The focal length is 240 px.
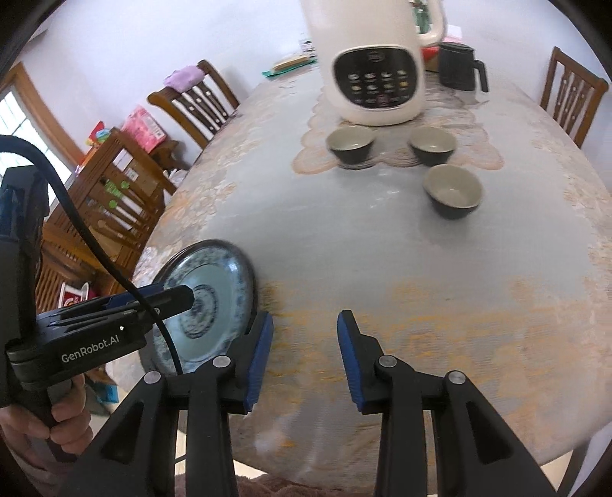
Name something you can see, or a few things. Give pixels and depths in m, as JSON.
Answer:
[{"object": "cream electric kettle", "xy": [377, 69], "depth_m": 0.212}]

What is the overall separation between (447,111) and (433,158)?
0.608ft

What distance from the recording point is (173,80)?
634 millimetres

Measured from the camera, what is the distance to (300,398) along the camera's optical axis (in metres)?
0.16

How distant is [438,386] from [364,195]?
0.698 ft

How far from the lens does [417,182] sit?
0.762 feet

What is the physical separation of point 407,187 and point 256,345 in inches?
8.85

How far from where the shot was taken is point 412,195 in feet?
0.74

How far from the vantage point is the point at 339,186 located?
0.858 ft

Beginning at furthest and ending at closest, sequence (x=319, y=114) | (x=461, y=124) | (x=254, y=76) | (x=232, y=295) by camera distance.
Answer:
(x=254, y=76) → (x=319, y=114) → (x=461, y=124) → (x=232, y=295)

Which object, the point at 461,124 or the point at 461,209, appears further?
the point at 461,124

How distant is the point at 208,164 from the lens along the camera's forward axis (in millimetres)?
407

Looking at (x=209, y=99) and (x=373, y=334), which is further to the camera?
(x=209, y=99)

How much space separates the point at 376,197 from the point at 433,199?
68mm

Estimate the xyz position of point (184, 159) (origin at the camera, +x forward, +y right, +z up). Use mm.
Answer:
(1556, -962, 765)

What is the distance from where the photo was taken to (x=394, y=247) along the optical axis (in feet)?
0.66

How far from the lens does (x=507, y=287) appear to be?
5.78 inches

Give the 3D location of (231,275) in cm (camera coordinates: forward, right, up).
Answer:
(21.3, -7.0, -1.8)
